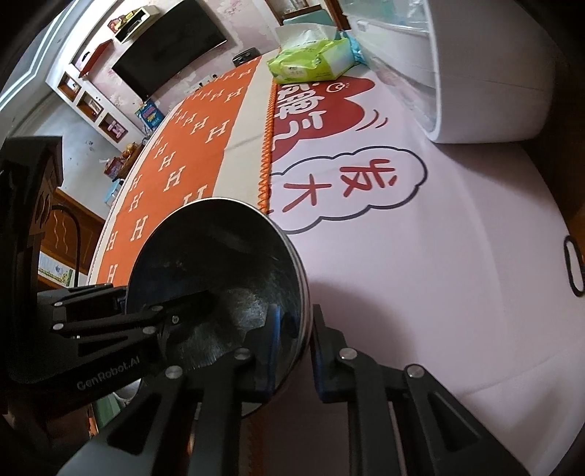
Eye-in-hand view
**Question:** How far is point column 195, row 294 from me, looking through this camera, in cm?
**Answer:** 13.6

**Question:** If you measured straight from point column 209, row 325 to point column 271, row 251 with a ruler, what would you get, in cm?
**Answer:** 7.3

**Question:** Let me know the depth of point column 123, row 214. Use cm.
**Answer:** 40.6

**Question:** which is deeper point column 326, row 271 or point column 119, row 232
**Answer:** point column 119, row 232

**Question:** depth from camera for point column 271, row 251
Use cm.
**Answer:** 12.5

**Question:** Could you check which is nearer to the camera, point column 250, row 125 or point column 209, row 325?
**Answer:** point column 209, row 325

